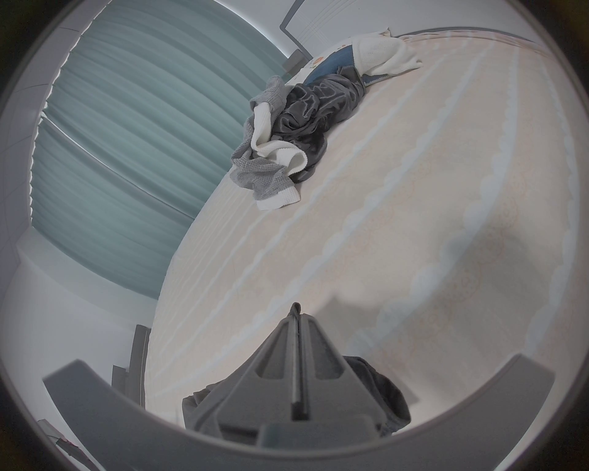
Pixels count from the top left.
pixel column 375, row 139 distance to camera - 16.6 centimeters
pixel column 338, row 308 distance to camera - 11.1 centimeters
pixel column 202, row 305 distance to camera - 28.6 centimeters
pixel column 176, row 284 distance to camera - 57.9 centimeters
pixel column 317, row 227 distance to camera - 16.6 centimeters
pixel column 238, row 126 distance to camera - 114.9 centimeters
direct distance pixel column 176, row 284–pixel column 338, row 308 - 73.4 centimeters
straight-line distance pixel column 375, row 139 to pixel column 238, row 126 - 139.3 centimeters
